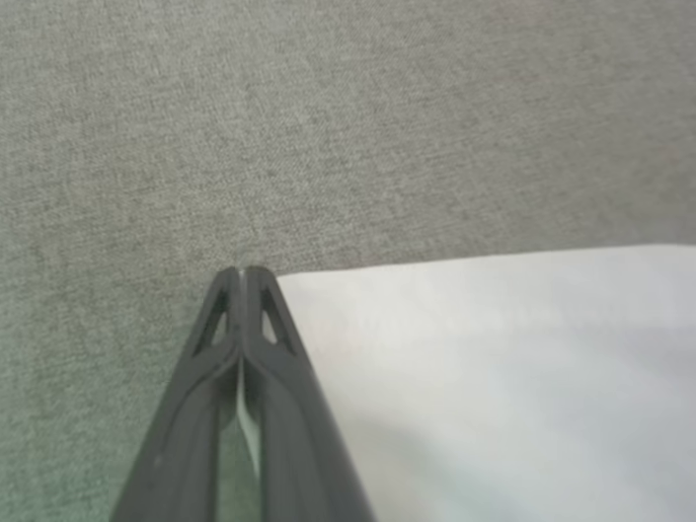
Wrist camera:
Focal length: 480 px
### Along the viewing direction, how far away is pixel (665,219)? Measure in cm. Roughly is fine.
14 cm

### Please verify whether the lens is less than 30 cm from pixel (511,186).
Yep

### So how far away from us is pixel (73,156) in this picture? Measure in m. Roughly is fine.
0.10 m

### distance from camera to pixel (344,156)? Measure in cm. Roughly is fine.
12 cm

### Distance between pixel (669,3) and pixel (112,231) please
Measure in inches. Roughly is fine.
8 in

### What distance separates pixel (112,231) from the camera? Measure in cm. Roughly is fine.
10 cm

